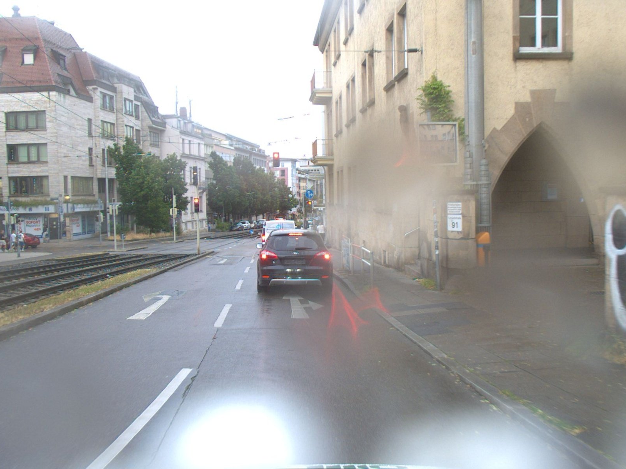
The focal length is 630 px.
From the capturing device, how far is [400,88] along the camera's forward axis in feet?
61.3

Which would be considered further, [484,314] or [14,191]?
[14,191]

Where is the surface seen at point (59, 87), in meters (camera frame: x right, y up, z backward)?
(-25.89, 14.29, -64.89)

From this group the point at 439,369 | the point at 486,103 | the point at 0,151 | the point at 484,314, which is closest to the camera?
the point at 439,369

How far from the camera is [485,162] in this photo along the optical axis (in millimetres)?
14334

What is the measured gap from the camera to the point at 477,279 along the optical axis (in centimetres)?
1368

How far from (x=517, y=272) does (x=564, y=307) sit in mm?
4105

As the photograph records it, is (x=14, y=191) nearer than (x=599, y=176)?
No

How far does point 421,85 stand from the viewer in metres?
16.1

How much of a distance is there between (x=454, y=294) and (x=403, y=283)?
2.81 m

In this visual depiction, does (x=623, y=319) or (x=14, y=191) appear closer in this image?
(x=623, y=319)

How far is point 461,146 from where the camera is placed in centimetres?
1395

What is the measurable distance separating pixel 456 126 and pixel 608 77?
4961mm

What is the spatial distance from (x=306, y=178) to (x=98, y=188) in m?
37.8

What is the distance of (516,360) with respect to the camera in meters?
7.35

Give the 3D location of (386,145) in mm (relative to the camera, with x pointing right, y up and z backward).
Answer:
(2458, 2829, -21064)

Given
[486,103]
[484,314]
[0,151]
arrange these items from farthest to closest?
[0,151]
[486,103]
[484,314]

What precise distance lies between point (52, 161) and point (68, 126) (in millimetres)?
4189

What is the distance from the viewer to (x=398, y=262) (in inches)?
776

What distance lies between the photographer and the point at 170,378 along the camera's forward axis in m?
6.88

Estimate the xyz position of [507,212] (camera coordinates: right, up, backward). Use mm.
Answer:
(5972, 637, -19327)

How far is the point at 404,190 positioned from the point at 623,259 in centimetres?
1176

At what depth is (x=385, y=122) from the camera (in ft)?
70.0
